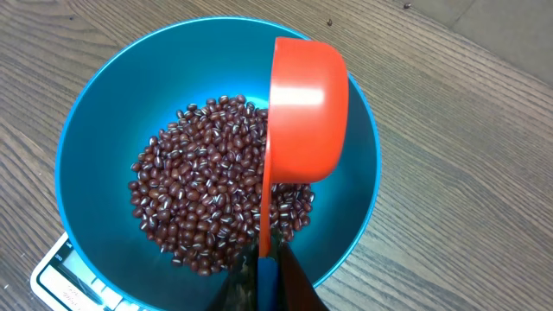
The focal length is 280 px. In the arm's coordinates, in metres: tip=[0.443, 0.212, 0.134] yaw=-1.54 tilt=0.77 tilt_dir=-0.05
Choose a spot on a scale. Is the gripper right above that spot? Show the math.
Scale: pixel (66, 284)
Spot straight below the gripper: (260, 255)
Gap right in the image ≈ -0.138 m
Gap up in the image ≈ -0.022 m
Image right, in the arm's axes = (cos(yaw), sin(yaw)) = (cos(-1.54), sin(-1.54)) = (0.031, -1.000)
Image up, in the arm's axes = (-sin(yaw), cos(yaw)) = (1.000, 0.031)
Move = gap right × image right + gap up × image up = -0.138 × (0.031, -1.000) + (-0.022) × (1.000, 0.031) = (-0.026, 0.137) m
Goal = tip + move = (0.443, 0.212) + (-0.026, 0.137) = (0.417, 0.349) m
Distance to move = √((-0.026)² + 0.137²) = 0.139 m
Lined up (within 0.02 m)? 0.139 ≥ 0.02, so no
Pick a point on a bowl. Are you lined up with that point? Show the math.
Bowl: pixel (202, 60)
Spot straight below the gripper: (260, 255)
Gap right in the image ≈ -0.046 m
Gap up in the image ≈ 0.125 m
Image right, in the arm's axes = (cos(yaw), sin(yaw)) = (cos(-1.54), sin(-1.54)) = (0.031, -1.000)
Image up, in the arm's axes = (-sin(yaw), cos(yaw)) = (1.000, 0.031)
Move = gap right × image right + gap up × image up = -0.046 × (0.031, -1.000) + 0.125 × (1.000, 0.031) = (0.124, 0.050) m
Goal = tip + move = (0.443, 0.212) + (0.124, 0.050) = (0.567, 0.262) m
Distance to move = √(0.124² + 0.050²) = 0.134 m
Lined up (within 0.02 m)? 0.134 ≥ 0.02, so no
